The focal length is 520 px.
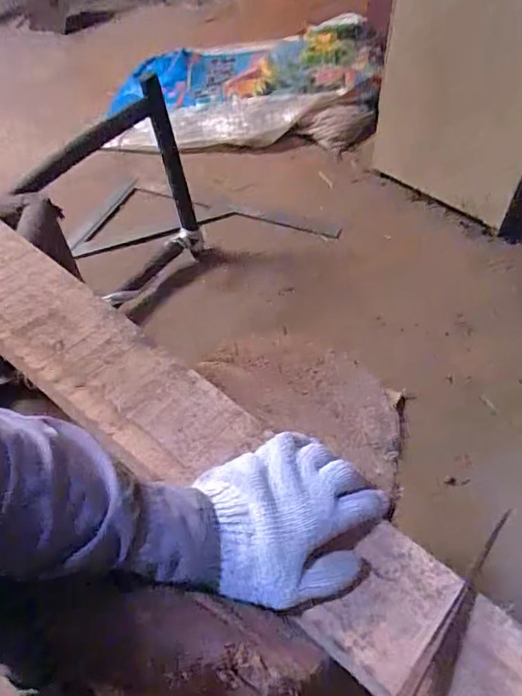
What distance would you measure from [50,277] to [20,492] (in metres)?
0.344

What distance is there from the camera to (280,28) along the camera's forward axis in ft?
7.105

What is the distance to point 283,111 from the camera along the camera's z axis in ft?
4.501

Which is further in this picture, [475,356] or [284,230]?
[284,230]

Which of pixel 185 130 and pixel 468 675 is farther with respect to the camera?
pixel 185 130

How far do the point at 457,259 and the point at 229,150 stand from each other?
683mm

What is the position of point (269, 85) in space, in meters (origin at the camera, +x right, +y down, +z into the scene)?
(0.019, -0.741, 1.499)

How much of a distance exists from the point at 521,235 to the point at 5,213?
102.9 centimetres

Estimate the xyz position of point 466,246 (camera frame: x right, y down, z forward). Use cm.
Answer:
(44.3, -22.2, 120.0)

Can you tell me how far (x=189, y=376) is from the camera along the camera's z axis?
51.9 centimetres

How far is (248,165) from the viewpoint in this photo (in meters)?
1.446

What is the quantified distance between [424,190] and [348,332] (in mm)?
459

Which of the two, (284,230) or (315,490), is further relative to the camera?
(284,230)

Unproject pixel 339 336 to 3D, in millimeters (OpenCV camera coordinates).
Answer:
(151, -23, 1054)

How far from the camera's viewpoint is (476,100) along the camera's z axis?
1.223 meters

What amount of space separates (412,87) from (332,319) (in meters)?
0.608

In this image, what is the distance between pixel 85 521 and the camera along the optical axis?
32.0 centimetres

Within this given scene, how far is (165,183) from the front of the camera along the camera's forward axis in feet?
4.556

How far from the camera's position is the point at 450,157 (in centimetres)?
125.6

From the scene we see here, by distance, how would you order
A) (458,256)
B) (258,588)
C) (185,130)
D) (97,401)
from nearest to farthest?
(258,588) → (97,401) → (458,256) → (185,130)

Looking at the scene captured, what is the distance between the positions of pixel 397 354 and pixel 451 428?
17.5 cm

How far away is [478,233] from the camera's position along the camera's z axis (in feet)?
3.991

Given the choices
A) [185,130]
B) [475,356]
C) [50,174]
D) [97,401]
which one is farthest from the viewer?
[185,130]
